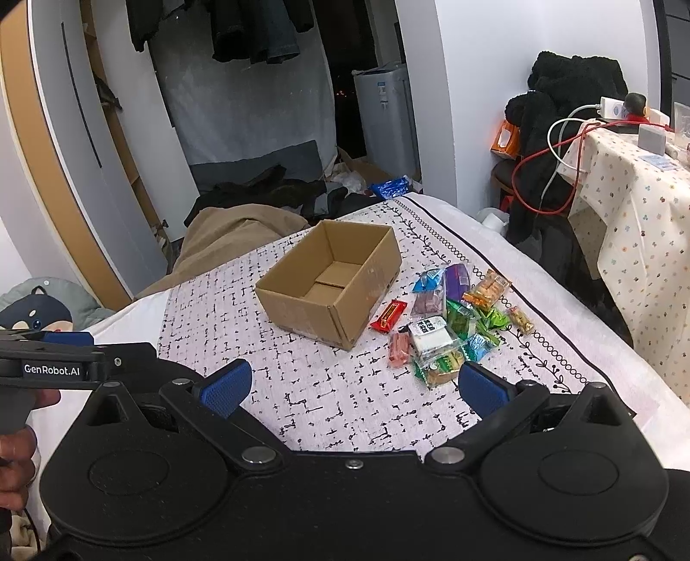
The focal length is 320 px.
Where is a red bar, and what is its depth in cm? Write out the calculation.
Position in the image: (388, 315)
Edge pixels: (377, 331), (404, 301)
Size in the image = √((404 − 377)² + (331 − 301)²) = 40 px
True size ≈ 6.5 cm
Distance from the camera = focal length × true size ÷ size in the image = 320 × 6.5 ÷ 40 = 52.0 cm
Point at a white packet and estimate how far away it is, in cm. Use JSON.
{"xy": [429, 332], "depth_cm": 42.7}
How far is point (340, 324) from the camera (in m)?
0.43
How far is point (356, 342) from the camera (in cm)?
48.5
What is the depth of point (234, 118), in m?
1.78
